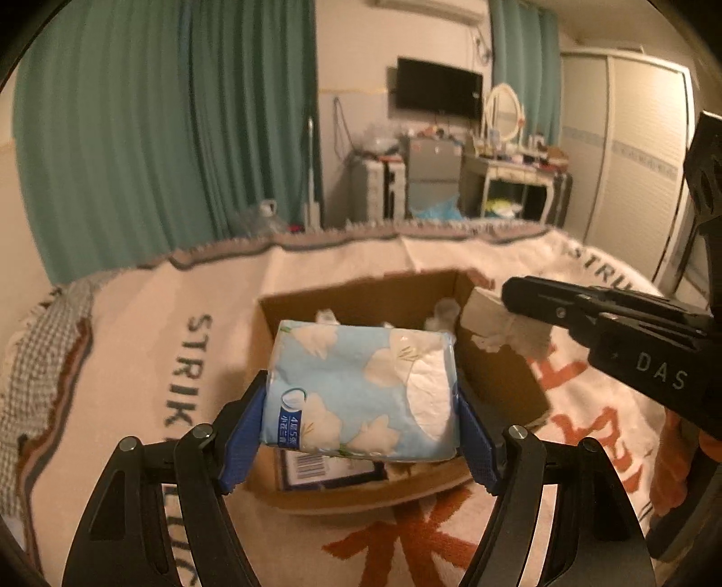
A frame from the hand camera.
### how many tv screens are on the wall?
just one

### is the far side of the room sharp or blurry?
it's a bit soft and blurry back there.

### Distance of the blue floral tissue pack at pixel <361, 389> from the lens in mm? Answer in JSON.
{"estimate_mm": 94}

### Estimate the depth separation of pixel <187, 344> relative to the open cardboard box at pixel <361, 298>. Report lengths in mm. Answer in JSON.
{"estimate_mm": 60}

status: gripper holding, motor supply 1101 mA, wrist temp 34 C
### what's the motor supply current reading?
1101 mA

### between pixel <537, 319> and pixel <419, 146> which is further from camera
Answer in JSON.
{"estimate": "pixel <419, 146>"}

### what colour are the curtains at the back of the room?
they're a teal green.

